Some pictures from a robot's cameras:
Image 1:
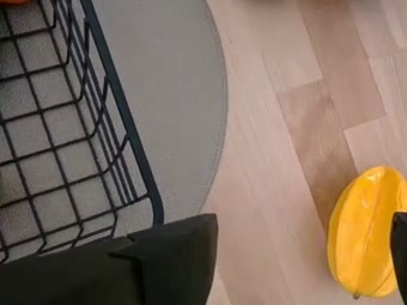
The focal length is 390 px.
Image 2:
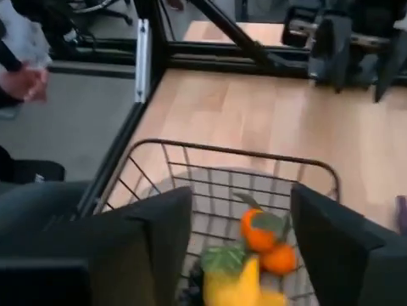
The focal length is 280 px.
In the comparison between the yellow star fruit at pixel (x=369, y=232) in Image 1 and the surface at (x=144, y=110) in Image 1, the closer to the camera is the yellow star fruit at pixel (x=369, y=232) in Image 1.
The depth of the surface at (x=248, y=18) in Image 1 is 328 millimeters.
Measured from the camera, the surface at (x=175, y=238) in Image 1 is 88 millimeters away.
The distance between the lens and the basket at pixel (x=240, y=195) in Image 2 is 389 millimeters.
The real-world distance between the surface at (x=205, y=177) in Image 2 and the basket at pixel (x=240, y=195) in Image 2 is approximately 60 millimeters.
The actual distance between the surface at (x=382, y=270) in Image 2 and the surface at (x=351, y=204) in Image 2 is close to 363 millimeters.
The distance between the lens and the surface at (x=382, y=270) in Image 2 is 45 millimeters.
